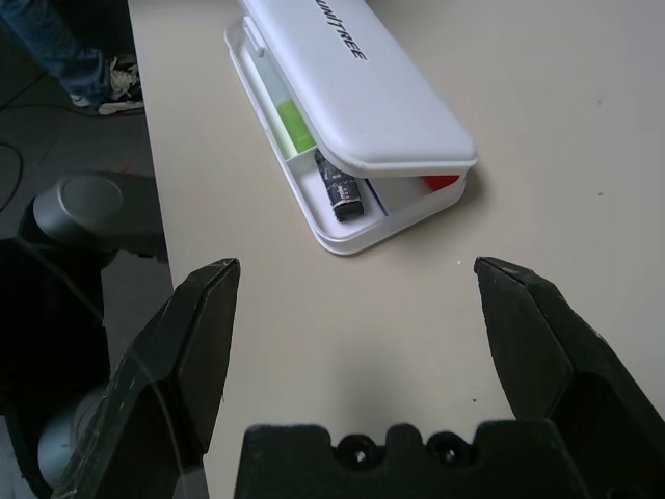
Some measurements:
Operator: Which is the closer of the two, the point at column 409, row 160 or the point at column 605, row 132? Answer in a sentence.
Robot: The nearer to the camera, of the point at column 409, row 160 and the point at column 605, row 132, is the point at column 409, row 160.
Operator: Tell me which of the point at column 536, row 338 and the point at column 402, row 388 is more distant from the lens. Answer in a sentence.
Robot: Out of the point at column 536, row 338 and the point at column 402, row 388, the one further from the camera is the point at column 402, row 388.
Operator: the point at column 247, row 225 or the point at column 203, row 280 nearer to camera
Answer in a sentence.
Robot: Of the point at column 247, row 225 and the point at column 203, row 280, the one in front from the camera's view is the point at column 203, row 280.
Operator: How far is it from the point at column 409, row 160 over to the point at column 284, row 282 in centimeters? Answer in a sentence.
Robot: The point at column 409, row 160 and the point at column 284, row 282 are 9 cm apart.
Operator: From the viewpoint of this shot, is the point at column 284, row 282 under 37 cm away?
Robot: Yes.
